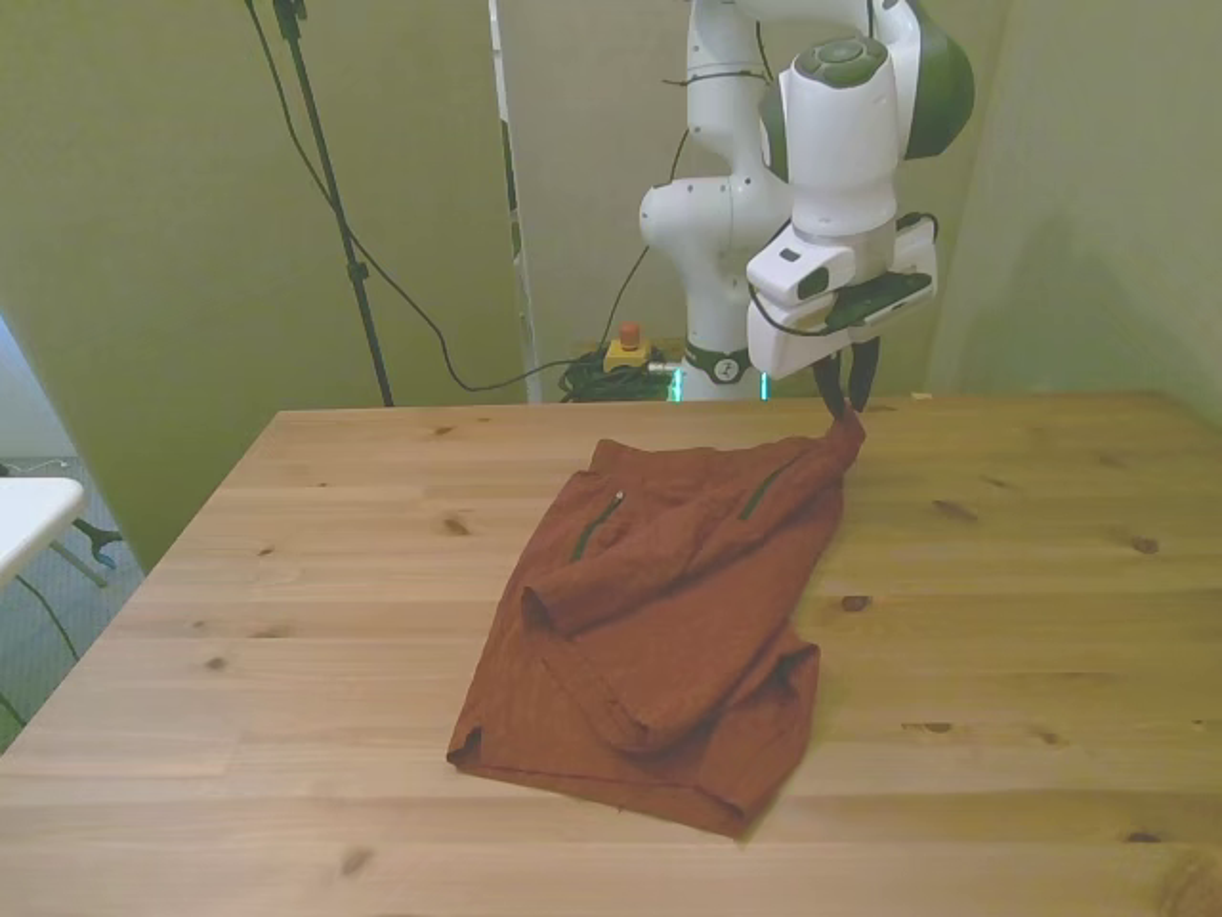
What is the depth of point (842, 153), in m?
0.57
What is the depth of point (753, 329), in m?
0.68
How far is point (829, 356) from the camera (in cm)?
71.8
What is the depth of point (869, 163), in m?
0.58
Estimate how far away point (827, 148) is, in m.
0.57
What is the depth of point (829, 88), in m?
0.55
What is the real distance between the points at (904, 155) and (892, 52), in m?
0.08
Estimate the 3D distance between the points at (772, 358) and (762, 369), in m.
0.02
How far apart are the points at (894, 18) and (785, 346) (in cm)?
30.8
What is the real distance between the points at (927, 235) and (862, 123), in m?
0.17
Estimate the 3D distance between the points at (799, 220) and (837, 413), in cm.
22.2
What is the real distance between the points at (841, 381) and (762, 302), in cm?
13.6
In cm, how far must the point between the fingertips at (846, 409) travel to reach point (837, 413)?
1.8
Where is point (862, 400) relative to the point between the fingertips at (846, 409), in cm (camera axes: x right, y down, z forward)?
1.1, -0.9, -1.4
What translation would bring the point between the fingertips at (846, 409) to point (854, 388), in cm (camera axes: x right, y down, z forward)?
0.2, -2.0, -1.8
